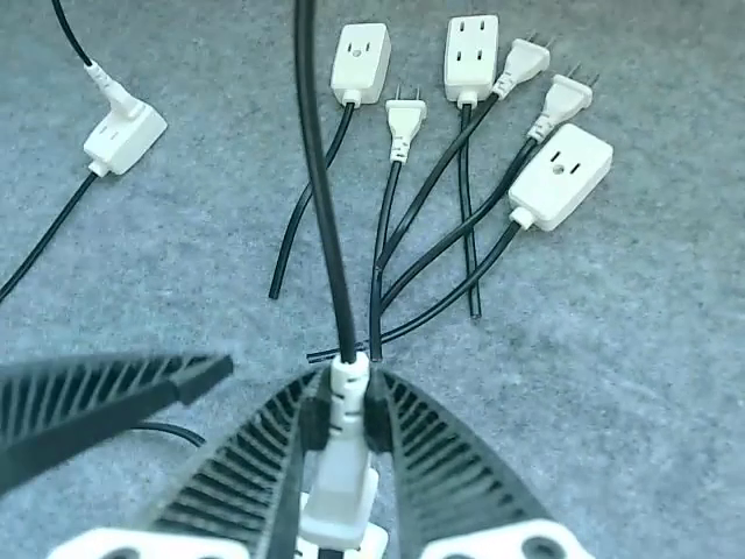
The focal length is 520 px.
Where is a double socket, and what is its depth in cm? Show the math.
Location: (470, 56)
Edges: (445, 61), (496, 61)
Apparent span = 496 − 445 = 51 px
Actual span ≈ 2.9 cm
Depth = focal length × actual span / apparent span = 520 × 2.9 / 51 = 29.6 cm
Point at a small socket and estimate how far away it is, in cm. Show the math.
Location: (360, 61)
Edges: (334, 59), (387, 69)
Apparent span = √((387 − 334)² + (69 − 59)²) = 54 px
Actual span ≈ 3.3 cm
Depth = focal length × actual span / apparent span = 520 × 3.3 / 54 = 31.8 cm
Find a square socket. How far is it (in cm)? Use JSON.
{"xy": [560, 175], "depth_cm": 25.9}
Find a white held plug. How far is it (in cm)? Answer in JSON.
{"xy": [341, 466], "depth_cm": 12.4}
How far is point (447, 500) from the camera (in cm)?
8.5
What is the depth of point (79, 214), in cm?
34.4
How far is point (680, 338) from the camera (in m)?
0.236
